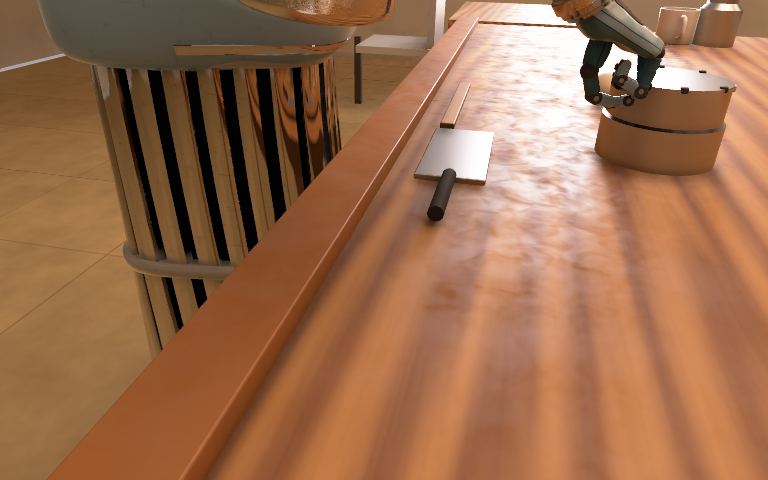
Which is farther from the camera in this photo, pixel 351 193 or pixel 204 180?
pixel 204 180

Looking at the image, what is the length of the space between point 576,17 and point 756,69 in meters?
0.94

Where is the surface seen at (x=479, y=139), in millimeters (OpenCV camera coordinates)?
(125, -131, 737)

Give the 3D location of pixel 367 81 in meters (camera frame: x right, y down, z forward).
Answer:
(-0.132, -1.269, 4.507)

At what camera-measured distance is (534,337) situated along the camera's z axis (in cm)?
38.3

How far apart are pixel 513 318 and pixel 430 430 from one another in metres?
0.12

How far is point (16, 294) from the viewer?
1782mm

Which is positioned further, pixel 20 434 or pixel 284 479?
pixel 20 434

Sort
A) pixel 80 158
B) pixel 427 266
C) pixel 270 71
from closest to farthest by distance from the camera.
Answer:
pixel 427 266 < pixel 270 71 < pixel 80 158

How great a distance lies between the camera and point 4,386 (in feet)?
4.67

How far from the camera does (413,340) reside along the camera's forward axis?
37.7 cm

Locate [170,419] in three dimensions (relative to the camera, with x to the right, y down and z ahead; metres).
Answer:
(-0.108, 0.091, 0.286)

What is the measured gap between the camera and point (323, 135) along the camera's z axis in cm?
75.9

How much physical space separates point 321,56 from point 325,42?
0.03 meters

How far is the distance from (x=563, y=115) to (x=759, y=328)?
0.54m

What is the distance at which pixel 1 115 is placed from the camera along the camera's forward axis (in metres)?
3.49

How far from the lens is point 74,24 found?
0.63 meters

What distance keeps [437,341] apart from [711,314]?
20.6 cm

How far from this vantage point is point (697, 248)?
1.637 feet

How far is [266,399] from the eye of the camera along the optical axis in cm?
32.7

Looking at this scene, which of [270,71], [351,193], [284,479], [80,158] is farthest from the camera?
[80,158]

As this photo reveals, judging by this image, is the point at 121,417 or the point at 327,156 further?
the point at 327,156

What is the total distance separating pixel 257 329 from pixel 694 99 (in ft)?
1.76
